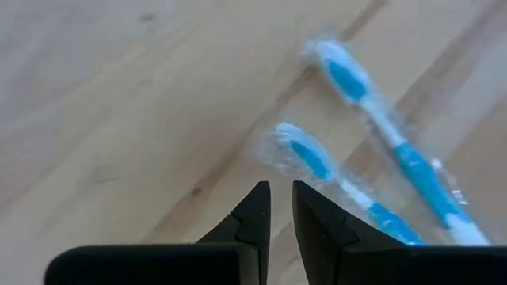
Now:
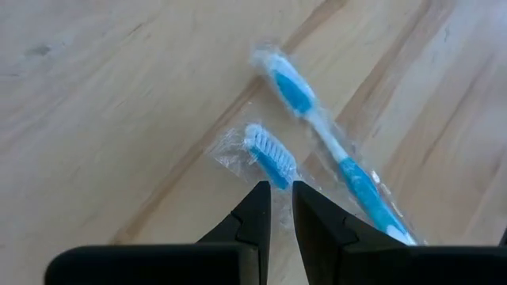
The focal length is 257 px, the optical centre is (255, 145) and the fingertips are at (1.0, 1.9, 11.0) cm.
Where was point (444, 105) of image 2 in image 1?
out of view
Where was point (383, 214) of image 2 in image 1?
[441, 202]
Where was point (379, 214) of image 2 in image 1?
[437, 202]
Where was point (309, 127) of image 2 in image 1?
[363, 114]
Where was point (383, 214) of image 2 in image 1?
[441, 201]
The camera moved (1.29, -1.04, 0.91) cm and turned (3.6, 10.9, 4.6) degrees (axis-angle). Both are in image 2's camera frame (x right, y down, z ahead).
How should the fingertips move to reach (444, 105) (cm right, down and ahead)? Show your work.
Same point in image 1: out of view, so can't triangulate
Estimated depth ≈ 16.8 cm
Right of the camera = (x - centre x) × depth / focal length = (444 - 255) × 16.8 / 257 = 12.4 cm
Down from the camera = (y - centre y) × depth / focal length = (105 - 145) × 16.8 / 257 = -2.6 cm
From the fingertips = (right, down, depth) - fingertips = (12.4, -2.6, 16.8) - (1.0, 1.9, 11.0) = (11.4, -4.5, 5.8) cm
Between the fingers? no
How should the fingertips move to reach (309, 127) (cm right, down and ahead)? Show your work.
Same point in image 1: (363, 114)
Lens distortion: small
With the camera's turn undone = (363, 114) rotated by (-3.6, -10.9, -4.6) degrees = (307, 125)
Disparity in x = 307 - 309 = -2 px, too small to triangulate
Estimated depth ≈ 12.9 cm
Right of the camera = (x - centre x) × depth / focal length = (309 - 255) × 12.9 / 257 = 2.7 cm
Down from the camera = (y - centre y) × depth / focal length = (127 - 145) × 12.9 / 257 = -0.9 cm
From the fingertips = (right, down, depth) - fingertips = (2.7, -0.9, 12.9) - (1.0, 1.9, 11.0) = (1.7, -2.8, 1.9) cm
Between the fingers? no
